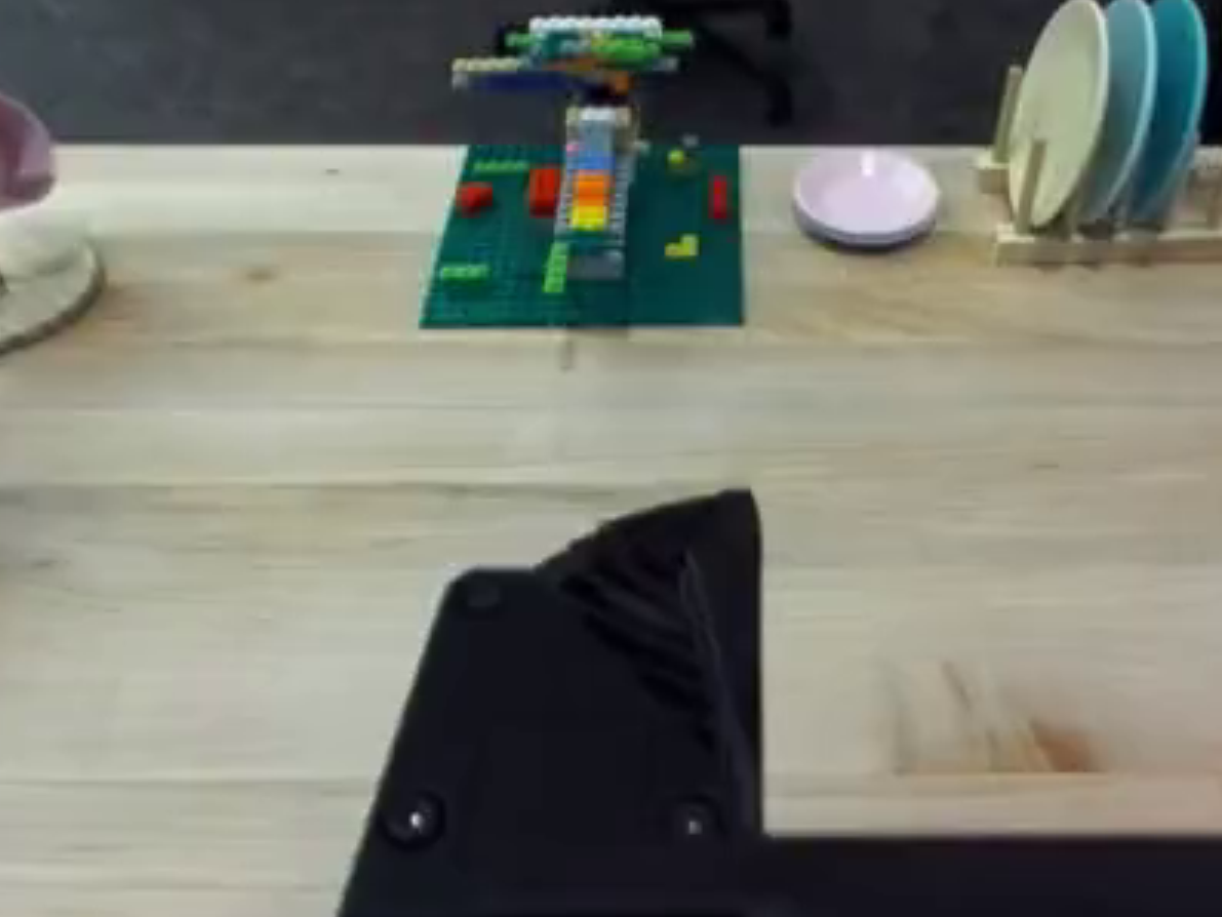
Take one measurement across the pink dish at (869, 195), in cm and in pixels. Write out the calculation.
Physical size ~ 7.7 cm
Edge pixels: (795, 200), (937, 200)
Size in pixels = 937 - 795 = 142 px
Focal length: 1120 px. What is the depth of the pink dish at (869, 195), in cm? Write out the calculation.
Depth = focal length * physical size / size in pixels = 1120 * 7.7 / 142 = 60.7 cm
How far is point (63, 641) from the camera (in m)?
0.431
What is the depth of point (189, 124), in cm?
234.4
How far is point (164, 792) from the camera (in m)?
0.390
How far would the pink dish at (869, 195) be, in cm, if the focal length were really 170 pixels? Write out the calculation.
Depth = focal length * physical size / size in pixels = 170 * 7.7 / 142 = 9.2 cm
